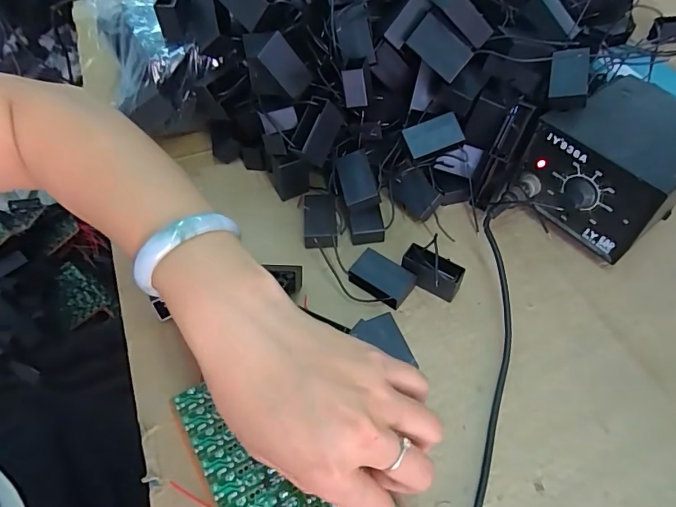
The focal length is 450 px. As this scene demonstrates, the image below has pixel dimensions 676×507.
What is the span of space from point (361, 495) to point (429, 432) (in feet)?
0.152

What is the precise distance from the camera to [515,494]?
10.85 inches

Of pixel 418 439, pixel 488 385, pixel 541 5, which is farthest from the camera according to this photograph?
pixel 541 5

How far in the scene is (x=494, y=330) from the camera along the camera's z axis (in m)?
0.340

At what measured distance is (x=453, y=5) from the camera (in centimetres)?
33.9

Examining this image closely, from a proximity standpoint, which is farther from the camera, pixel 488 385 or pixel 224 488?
pixel 488 385

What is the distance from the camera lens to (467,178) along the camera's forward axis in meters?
0.404

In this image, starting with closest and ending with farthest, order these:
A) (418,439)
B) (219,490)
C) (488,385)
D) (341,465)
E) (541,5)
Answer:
(341,465) < (418,439) < (219,490) < (488,385) < (541,5)

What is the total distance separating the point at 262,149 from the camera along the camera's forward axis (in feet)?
1.401

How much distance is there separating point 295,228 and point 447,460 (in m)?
0.227

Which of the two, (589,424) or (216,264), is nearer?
(216,264)

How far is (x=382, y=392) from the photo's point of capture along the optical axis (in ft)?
0.736

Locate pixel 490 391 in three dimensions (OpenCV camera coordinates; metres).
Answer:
(0.110, 0.099, 0.314)

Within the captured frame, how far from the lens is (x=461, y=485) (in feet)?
0.913

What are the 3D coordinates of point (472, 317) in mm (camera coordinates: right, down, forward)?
(108, 51, 349)

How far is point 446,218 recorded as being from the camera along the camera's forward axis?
41.0cm

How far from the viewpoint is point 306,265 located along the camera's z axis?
1.253 feet

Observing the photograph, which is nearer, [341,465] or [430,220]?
[341,465]

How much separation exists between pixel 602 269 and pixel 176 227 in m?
0.341

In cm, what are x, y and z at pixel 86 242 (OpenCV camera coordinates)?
(-45.3, -2.1, 84.5)

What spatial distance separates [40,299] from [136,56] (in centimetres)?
53.9

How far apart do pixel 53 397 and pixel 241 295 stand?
0.352 m

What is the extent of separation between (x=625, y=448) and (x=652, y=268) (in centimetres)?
16.2
